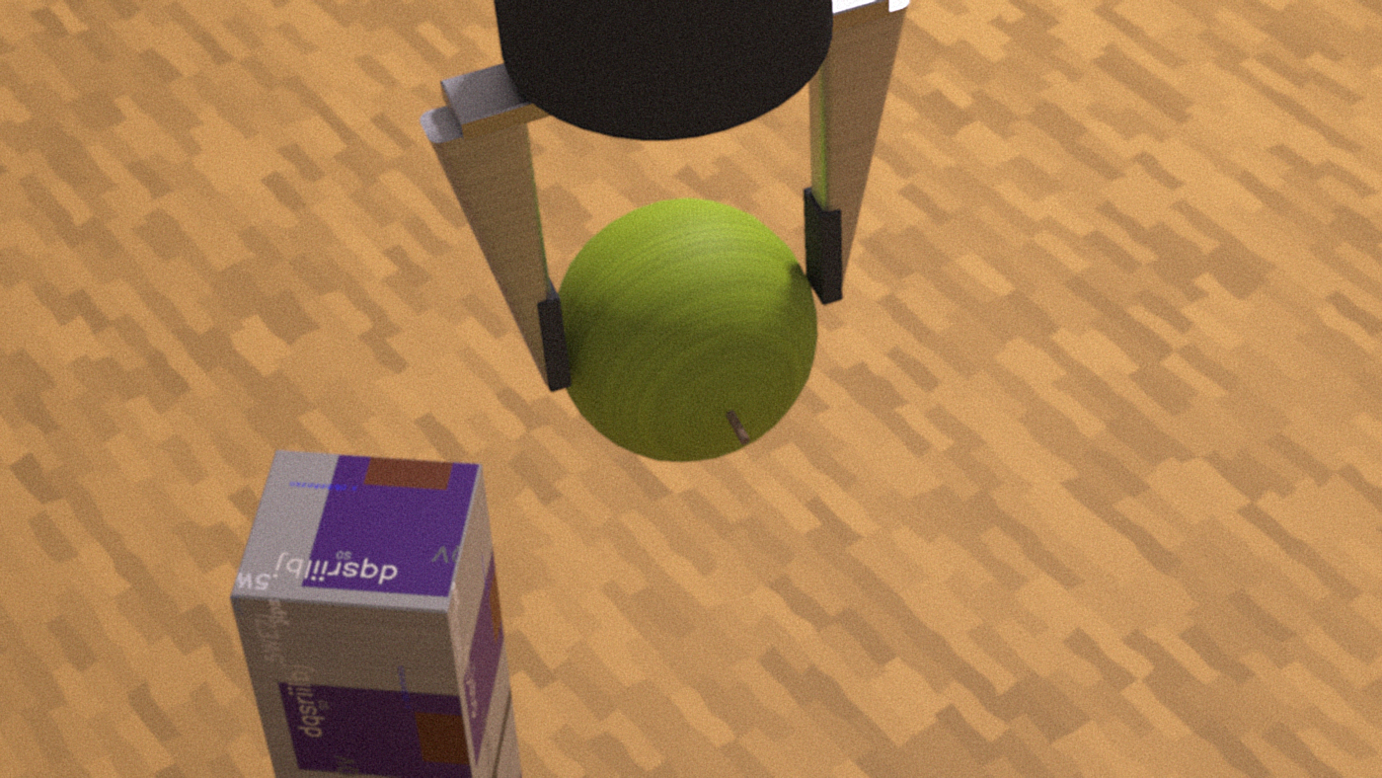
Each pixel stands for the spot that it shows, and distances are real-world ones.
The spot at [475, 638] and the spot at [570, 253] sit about 374 mm from each other.
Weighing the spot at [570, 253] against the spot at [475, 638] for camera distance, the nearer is the spot at [475, 638].
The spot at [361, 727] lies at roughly 817 mm from the camera.
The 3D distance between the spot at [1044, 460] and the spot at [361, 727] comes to 371 mm.
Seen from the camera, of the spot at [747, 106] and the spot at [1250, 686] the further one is the spot at [1250, 686].
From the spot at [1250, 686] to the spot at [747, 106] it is 526 mm.
